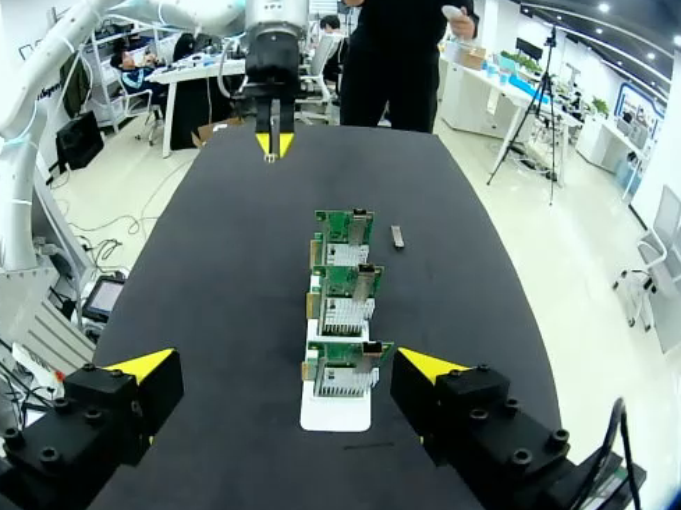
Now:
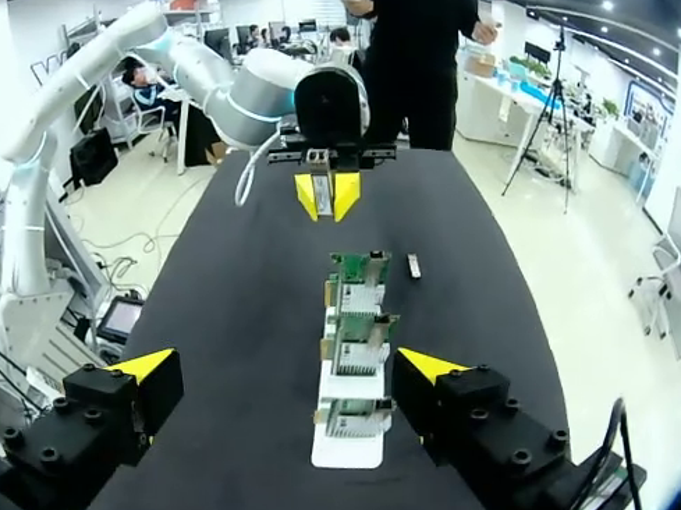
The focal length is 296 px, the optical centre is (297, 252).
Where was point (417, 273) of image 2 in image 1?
[400, 243]
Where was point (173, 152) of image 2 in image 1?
[159, 135]
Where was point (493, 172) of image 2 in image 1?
[479, 161]
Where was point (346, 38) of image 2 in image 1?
[336, 26]
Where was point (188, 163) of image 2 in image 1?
[174, 146]
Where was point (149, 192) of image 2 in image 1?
[135, 175]
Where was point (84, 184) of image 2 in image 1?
[69, 168]
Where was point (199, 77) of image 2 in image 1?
moved
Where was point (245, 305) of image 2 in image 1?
[232, 272]
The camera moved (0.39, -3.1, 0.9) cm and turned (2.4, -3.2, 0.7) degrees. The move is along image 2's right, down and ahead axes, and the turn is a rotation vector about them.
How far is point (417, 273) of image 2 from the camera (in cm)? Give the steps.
In image 1: (400, 243)
Lens distortion: too large to triangulate
Estimated depth ≈ 44.7 cm
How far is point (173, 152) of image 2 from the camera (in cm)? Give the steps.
In image 1: (159, 135)
Lens distortion: too large to triangulate
Estimated depth ≈ 282.1 cm
